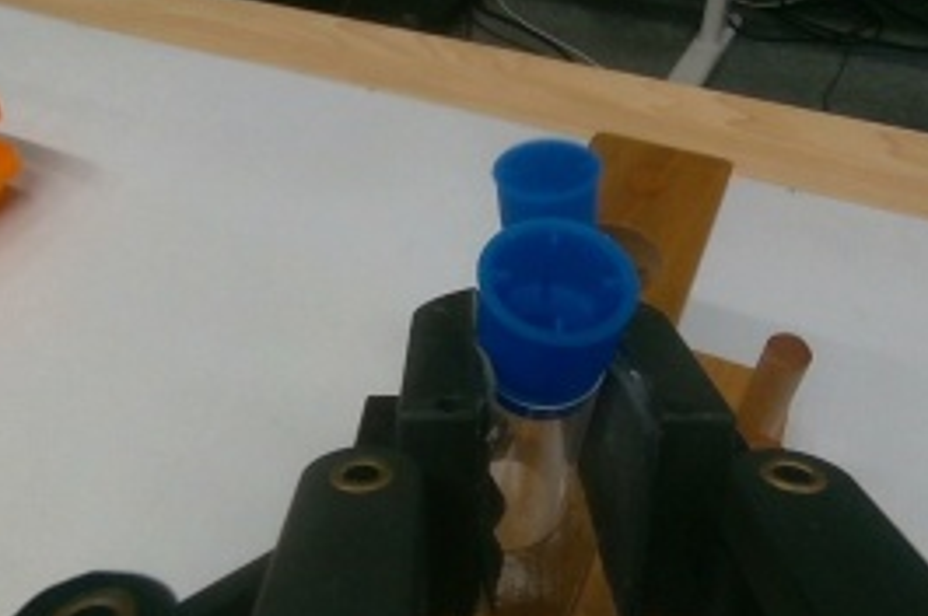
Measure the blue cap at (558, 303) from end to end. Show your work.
Actual size ~ 2.0 cm
Edge pixels: (558, 222), (558, 411)
Size in the image = 411 - 222 = 189 px
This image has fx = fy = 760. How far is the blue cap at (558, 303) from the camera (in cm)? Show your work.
Distance = focal length * actual size / size in the image = 760 * 2.0 / 189 = 8.0 cm
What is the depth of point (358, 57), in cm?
43.6
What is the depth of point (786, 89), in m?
1.49
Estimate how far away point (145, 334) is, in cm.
26.7
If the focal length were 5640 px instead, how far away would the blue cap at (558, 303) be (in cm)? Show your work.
Distance = focal length * actual size / size in the image = 5640 * 2.0 / 189 = 59.7 cm
